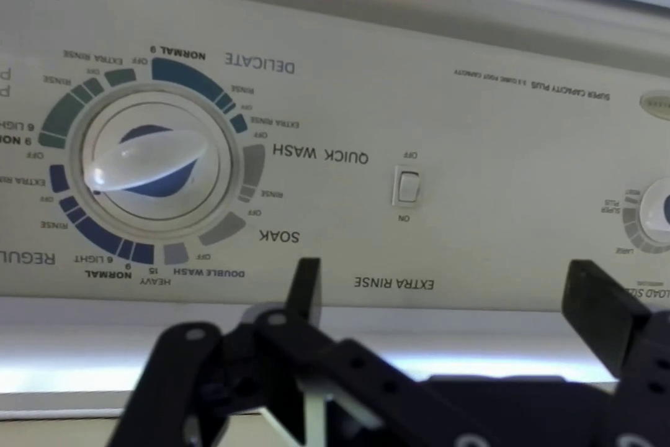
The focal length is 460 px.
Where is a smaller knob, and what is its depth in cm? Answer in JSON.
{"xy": [155, 154], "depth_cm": 17.9}
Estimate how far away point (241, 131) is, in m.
0.21
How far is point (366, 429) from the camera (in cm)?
8.1
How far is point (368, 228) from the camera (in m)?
0.23
